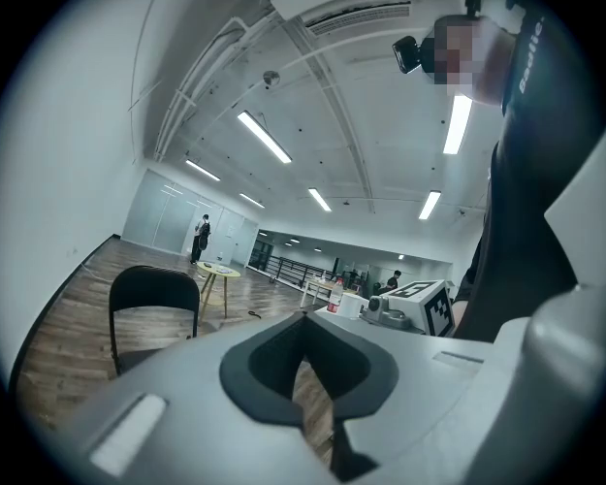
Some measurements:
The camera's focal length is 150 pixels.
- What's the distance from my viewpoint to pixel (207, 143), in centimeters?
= 342.4
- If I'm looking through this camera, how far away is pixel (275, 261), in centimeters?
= 578.7
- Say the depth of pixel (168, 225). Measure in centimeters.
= 373.8
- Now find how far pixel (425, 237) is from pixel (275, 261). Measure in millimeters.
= 5258
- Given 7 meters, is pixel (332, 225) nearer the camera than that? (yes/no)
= yes
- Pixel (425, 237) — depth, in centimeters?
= 357.5
